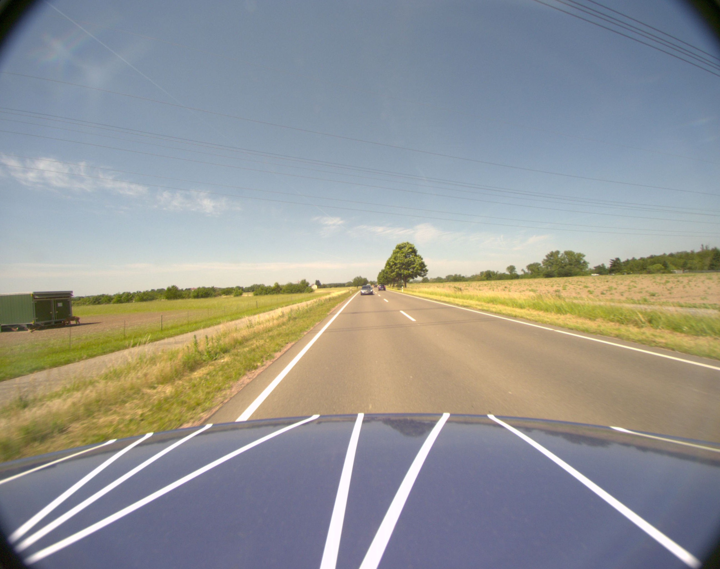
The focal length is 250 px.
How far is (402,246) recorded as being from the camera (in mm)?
59251

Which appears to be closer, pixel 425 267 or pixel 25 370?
pixel 25 370

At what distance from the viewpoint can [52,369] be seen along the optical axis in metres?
8.92

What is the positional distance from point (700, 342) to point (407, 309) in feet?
37.1

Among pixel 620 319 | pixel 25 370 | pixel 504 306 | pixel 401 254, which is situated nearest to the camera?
pixel 620 319

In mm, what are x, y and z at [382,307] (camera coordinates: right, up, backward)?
(1495, -1420, -17830)

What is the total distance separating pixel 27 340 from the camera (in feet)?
55.7

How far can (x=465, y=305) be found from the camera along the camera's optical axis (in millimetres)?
16708

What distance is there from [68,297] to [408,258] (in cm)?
5105

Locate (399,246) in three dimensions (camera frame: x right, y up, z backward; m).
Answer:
(9.02, 9.58, -59.15)

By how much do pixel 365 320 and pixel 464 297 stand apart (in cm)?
1206

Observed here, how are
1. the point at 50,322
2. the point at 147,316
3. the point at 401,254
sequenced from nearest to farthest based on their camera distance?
the point at 50,322 < the point at 147,316 < the point at 401,254

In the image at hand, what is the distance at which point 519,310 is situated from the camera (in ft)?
42.9

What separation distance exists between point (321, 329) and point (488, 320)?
6.95m

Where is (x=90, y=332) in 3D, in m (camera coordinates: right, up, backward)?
(-20.89, -3.47, -19.51)

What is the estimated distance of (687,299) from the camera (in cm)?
1839

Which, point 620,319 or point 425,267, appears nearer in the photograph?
point 620,319

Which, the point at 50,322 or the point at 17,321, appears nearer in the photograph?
the point at 17,321

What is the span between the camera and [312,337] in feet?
26.7

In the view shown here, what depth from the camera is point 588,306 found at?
11.0 m

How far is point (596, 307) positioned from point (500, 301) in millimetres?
4578

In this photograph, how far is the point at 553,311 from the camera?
10990 mm

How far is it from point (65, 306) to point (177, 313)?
10.1m
